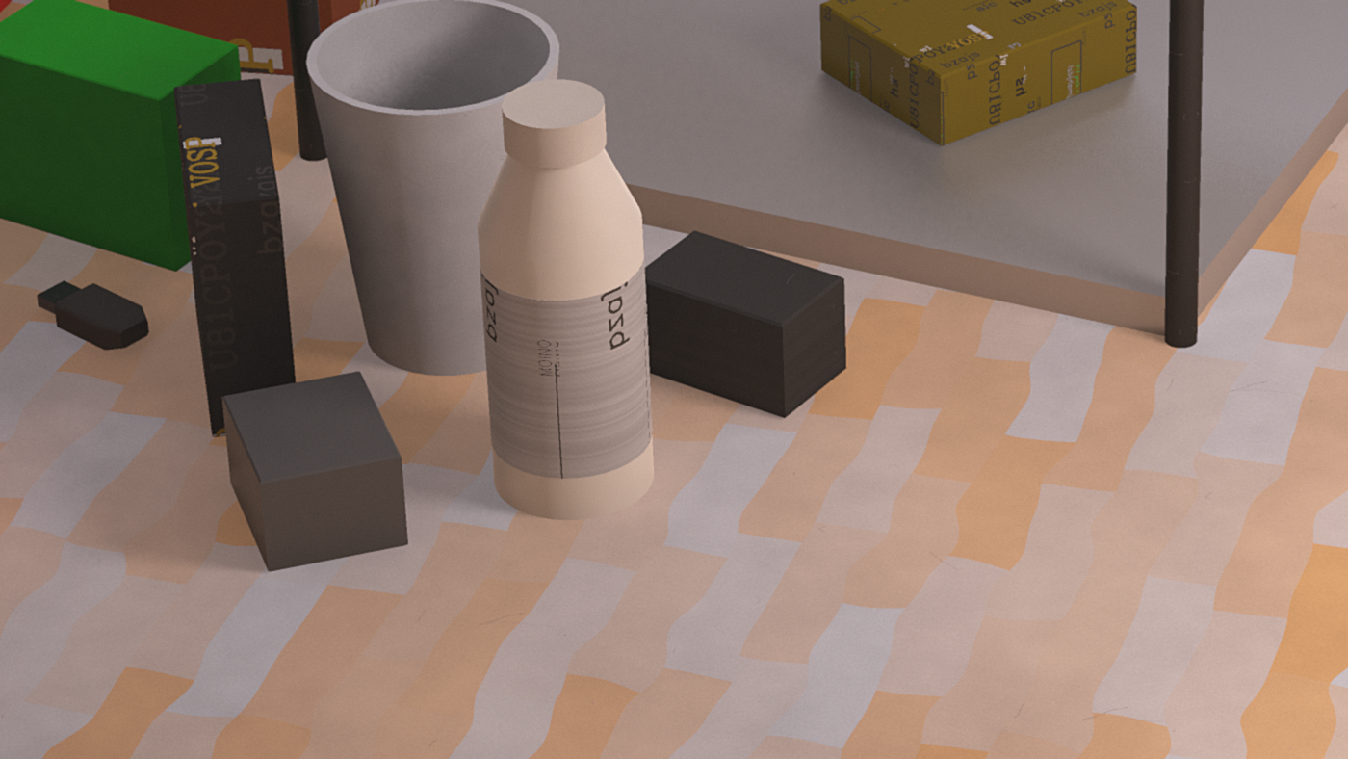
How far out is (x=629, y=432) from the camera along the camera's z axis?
1.531 metres

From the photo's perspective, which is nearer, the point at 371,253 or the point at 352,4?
the point at 371,253

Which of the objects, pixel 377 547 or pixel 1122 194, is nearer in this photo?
pixel 377 547

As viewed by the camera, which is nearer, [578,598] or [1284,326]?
[578,598]

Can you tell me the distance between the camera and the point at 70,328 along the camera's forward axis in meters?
1.639

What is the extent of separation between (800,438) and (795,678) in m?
0.128

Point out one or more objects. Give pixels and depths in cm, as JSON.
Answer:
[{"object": "cup", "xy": [422, 161], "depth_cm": 156.0}, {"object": "box", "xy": [974, 56], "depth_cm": 169.3}]

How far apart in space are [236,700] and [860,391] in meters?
0.242

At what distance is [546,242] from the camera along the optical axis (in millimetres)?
1491

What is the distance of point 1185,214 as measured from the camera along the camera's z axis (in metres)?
1.584

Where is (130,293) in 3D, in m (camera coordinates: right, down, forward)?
(-0.177, -0.028, 1.663)

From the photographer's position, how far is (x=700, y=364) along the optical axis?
1.592 m

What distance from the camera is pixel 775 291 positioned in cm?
158.1

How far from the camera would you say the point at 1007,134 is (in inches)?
67.01

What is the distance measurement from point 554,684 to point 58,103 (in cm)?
31.5

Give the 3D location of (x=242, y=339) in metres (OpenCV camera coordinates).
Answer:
(-0.132, -0.012, 1.568)

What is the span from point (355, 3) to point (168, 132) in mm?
167

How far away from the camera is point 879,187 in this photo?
5.495 feet
